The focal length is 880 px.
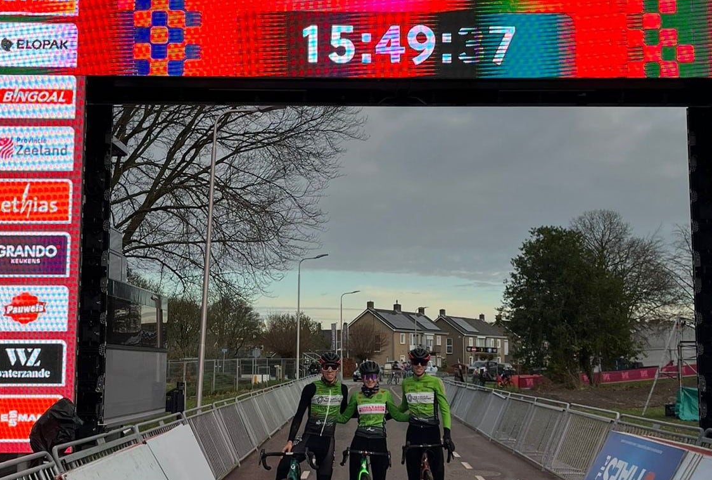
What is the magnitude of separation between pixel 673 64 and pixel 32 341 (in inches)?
355

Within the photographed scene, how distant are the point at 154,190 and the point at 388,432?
1049 centimetres

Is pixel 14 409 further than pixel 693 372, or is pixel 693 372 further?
pixel 693 372

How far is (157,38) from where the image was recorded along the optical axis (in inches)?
461

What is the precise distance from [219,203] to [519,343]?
102ft

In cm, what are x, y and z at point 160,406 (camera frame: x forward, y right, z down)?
(1993, -438, 372)

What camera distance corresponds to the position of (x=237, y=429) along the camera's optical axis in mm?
16870

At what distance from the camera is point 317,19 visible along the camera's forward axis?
11.7 meters

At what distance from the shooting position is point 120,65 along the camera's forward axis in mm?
11650

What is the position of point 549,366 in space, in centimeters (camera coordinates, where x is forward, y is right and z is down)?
(5226, 1157, 757)

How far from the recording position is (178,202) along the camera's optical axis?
95.3 feet

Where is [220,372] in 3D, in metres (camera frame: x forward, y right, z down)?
(40.35, -6.15, 6.03)

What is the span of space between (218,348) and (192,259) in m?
34.6

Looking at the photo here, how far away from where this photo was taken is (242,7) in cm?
1172

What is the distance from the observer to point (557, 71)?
37.8 feet

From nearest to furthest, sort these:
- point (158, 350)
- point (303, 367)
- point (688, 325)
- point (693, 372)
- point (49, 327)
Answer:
point (49, 327)
point (158, 350)
point (688, 325)
point (693, 372)
point (303, 367)

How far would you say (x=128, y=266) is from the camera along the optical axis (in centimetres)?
2747

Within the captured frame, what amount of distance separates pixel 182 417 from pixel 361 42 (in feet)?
18.6

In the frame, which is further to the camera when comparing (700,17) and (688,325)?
(688,325)

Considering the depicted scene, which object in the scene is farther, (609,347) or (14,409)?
(609,347)

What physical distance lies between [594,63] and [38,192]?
7429 mm

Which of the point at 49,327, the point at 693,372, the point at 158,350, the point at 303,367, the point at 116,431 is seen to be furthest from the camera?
the point at 303,367

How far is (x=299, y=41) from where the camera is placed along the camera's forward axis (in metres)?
11.6
